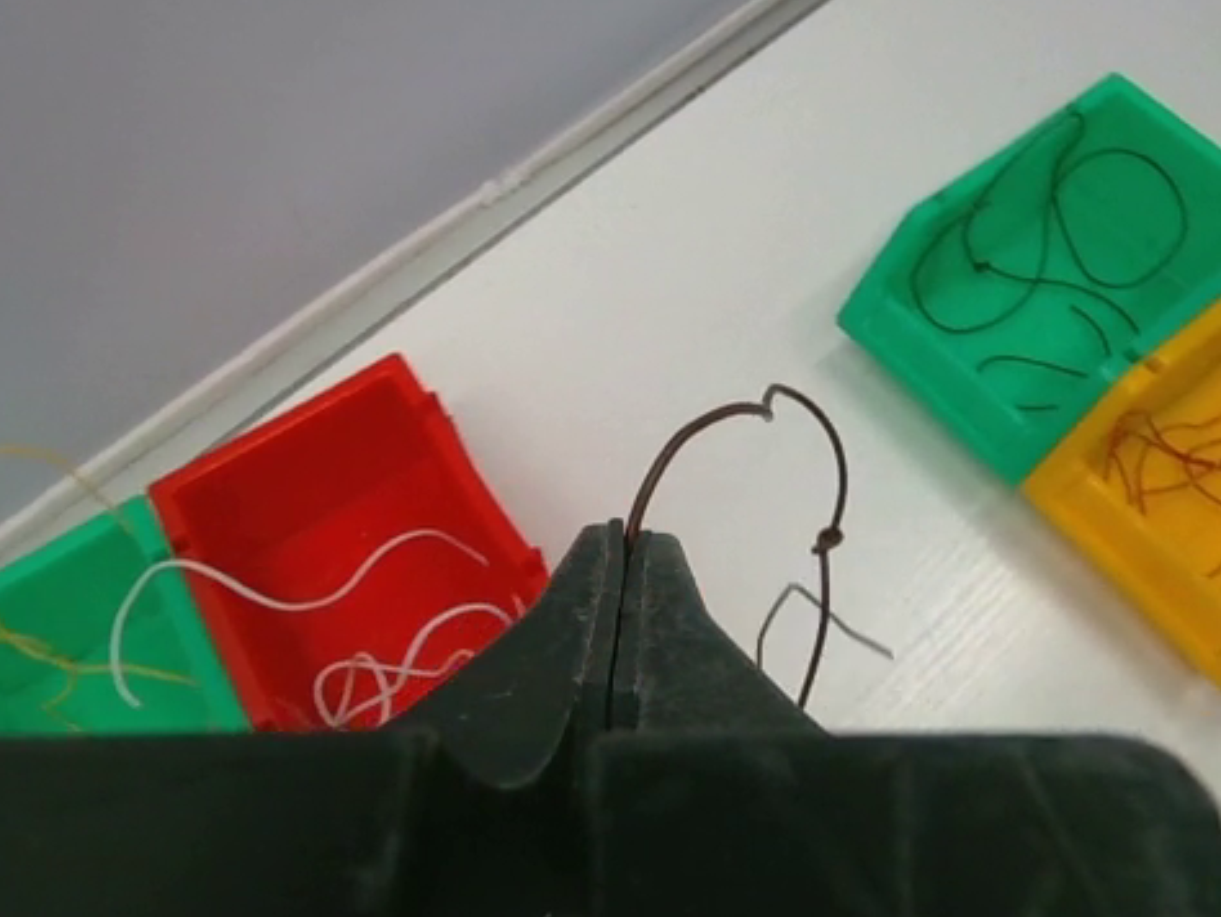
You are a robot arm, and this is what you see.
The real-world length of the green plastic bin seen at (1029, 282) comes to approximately 18.5cm.
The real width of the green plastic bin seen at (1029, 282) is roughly 11.7cm.
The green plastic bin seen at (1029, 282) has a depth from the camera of 53.3cm.
